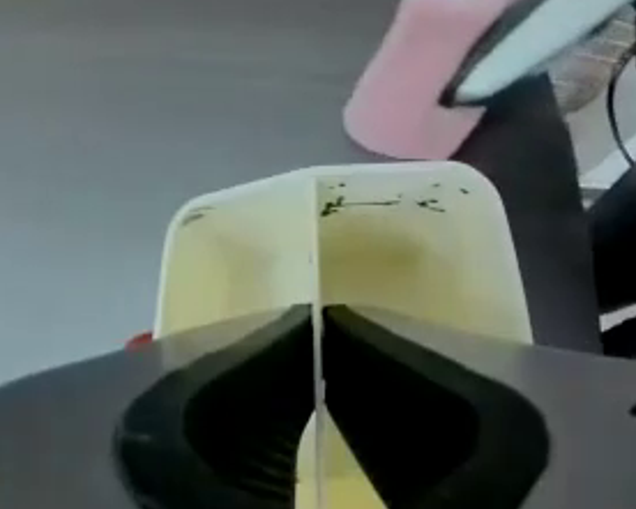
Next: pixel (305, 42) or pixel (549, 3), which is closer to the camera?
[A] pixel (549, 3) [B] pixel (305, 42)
A
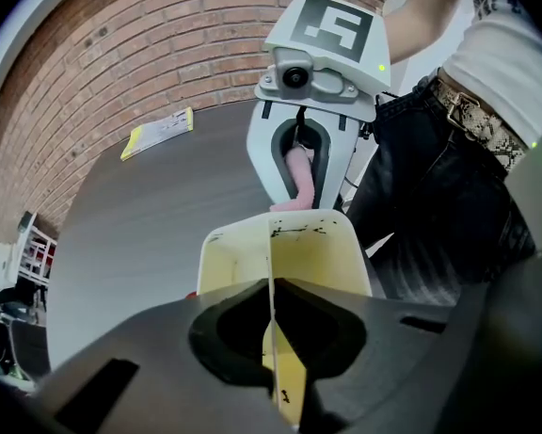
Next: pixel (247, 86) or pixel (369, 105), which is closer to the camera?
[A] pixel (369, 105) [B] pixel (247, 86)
A
